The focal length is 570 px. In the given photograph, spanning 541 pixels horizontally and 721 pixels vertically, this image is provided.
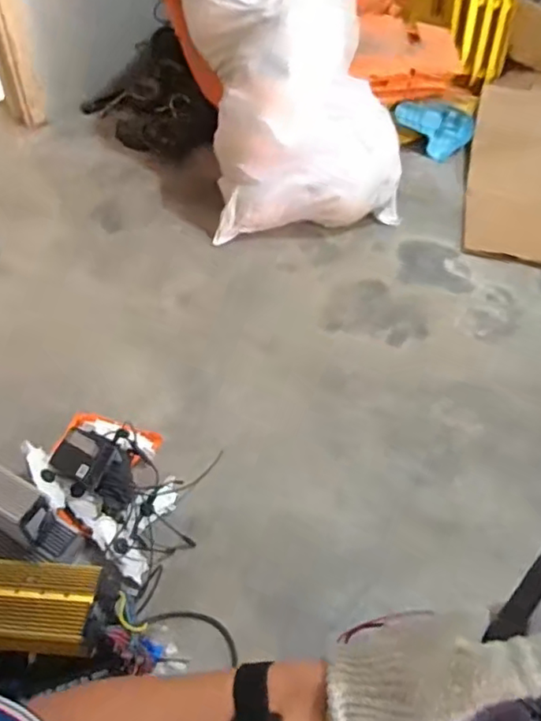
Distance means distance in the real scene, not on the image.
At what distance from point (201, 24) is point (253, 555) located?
1275 mm

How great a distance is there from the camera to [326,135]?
1.439m

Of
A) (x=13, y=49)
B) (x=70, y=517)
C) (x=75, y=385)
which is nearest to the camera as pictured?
(x=70, y=517)

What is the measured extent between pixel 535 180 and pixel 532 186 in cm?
2.2

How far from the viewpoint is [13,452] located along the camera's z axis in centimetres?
123.1

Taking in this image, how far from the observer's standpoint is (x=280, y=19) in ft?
4.244

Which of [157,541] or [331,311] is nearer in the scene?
[157,541]

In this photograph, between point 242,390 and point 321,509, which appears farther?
point 242,390

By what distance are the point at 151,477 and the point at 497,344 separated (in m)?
0.937

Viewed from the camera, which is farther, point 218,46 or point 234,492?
point 218,46

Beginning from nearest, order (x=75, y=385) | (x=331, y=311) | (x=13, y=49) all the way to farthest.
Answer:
(x=75, y=385), (x=331, y=311), (x=13, y=49)

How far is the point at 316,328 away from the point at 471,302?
453mm

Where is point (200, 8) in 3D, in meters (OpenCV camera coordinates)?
(-0.174, -0.864, 1.413)

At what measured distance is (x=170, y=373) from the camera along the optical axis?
4.369ft

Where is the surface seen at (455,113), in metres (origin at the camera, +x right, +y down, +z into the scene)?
(0.603, -0.809, 1.943)

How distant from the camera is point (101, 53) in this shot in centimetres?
190.1

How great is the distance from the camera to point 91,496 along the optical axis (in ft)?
3.449

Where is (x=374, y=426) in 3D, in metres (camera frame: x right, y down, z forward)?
(0.226, 0.148, 1.268)

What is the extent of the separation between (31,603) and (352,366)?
0.855 m

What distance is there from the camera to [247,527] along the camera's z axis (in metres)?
1.076

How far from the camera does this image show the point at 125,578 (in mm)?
990

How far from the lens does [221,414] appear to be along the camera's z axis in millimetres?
1294

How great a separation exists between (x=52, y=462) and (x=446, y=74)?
1.701 meters
